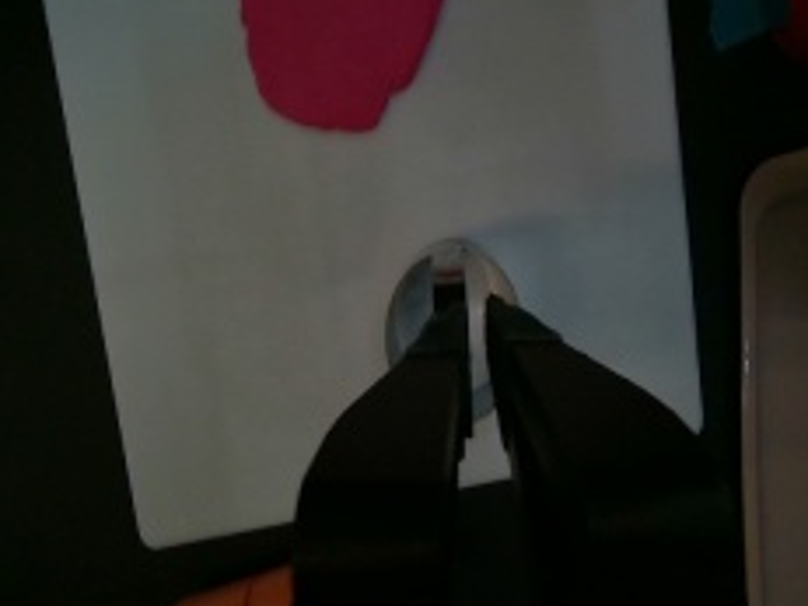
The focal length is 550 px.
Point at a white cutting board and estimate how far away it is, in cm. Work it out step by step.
Pixel: (246, 260)
Endpoints: (77, 184), (669, 78)
Apparent size = √((669 − 77)² + (184 − 78)²) = 601 px
Physical size ≈ 27.3 cm
Depth = focal length × physical size / apparent size = 550 × 27.3 / 601 = 25.0 cm
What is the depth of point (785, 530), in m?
0.254
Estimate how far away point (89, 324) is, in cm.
25.6
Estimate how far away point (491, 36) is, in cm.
24.4
